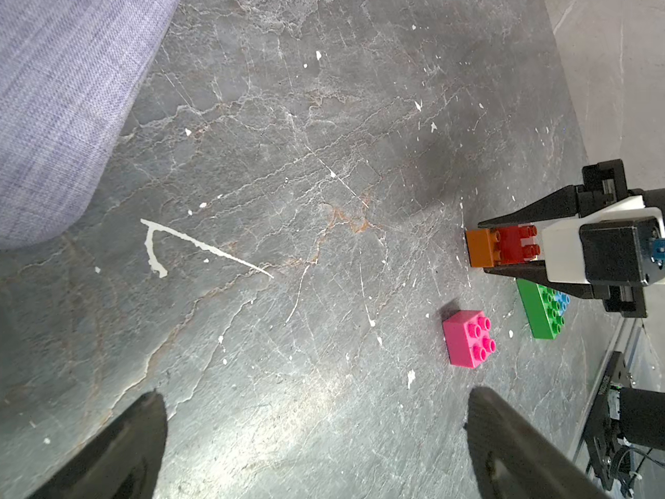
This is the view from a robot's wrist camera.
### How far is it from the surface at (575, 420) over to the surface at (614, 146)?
approximately 497 millimeters

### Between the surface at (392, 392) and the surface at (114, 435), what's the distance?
approximately 189 millimeters

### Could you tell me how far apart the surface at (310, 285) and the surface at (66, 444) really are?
approximately 121 millimeters

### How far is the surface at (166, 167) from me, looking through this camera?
approximately 155 millimeters

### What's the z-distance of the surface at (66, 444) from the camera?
approximately 126 millimeters

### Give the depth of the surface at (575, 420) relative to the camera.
approximately 435 millimeters

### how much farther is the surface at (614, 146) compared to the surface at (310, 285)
approximately 461 millimeters

